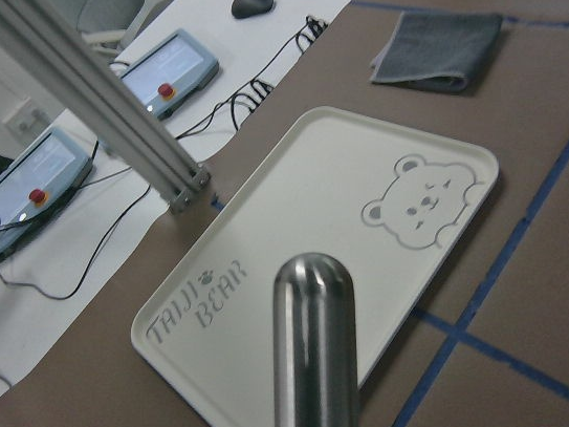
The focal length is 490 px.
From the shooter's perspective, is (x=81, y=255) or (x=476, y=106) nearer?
(x=476, y=106)

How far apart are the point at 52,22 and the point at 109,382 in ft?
1.237

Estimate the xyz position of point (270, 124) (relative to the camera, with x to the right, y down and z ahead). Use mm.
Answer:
(-19, -123, 673)

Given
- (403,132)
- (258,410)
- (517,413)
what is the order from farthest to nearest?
(403,132), (258,410), (517,413)

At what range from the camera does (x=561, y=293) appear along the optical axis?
398 millimetres

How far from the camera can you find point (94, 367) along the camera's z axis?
1.832 ft

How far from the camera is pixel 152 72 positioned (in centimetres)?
107.8

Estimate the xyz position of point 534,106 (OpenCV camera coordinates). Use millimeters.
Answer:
(263, -112, 511)

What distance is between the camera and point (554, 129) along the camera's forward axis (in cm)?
48.5

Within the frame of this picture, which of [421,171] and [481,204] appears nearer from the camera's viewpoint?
[481,204]

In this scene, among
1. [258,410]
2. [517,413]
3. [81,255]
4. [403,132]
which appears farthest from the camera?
[81,255]

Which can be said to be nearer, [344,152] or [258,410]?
[258,410]

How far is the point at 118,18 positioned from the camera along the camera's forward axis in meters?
2.118

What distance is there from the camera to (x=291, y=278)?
13.0cm

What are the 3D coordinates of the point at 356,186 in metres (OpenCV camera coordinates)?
(0.081, -0.031, 0.546)

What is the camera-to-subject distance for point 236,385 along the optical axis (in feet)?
1.545

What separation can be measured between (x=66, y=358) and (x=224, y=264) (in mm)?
226

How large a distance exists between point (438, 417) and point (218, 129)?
2.120ft

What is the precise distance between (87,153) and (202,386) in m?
0.714

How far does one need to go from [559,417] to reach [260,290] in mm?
288

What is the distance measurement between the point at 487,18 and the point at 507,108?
0.138 m

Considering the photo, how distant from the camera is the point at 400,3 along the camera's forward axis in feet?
2.333

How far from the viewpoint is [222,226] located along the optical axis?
0.597m
